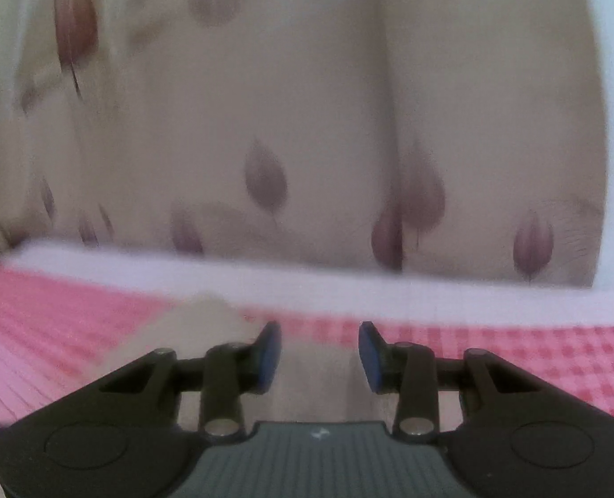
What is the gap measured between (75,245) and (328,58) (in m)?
0.57

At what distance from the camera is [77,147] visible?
414 mm

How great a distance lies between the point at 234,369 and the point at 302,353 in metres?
0.15

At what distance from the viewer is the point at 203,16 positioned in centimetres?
28.4

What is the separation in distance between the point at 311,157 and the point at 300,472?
31.7 centimetres

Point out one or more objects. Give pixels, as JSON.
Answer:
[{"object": "garment", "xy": [204, 332]}]

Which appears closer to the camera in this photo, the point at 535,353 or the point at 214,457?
the point at 214,457

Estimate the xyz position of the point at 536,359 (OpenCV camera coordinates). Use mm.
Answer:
(192, 94, 215)

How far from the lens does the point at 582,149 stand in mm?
222

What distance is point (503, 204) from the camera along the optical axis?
0.888ft

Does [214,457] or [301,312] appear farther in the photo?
[301,312]

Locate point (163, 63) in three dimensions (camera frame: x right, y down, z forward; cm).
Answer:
(-17.5, -22.2, 32.3)

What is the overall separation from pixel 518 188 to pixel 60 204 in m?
0.72

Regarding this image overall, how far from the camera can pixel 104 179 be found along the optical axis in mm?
426

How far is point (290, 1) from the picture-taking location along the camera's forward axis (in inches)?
10.10

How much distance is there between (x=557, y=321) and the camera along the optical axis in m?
0.25

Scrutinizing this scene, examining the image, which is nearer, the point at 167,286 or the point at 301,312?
the point at 301,312

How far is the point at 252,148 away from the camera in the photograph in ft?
1.15
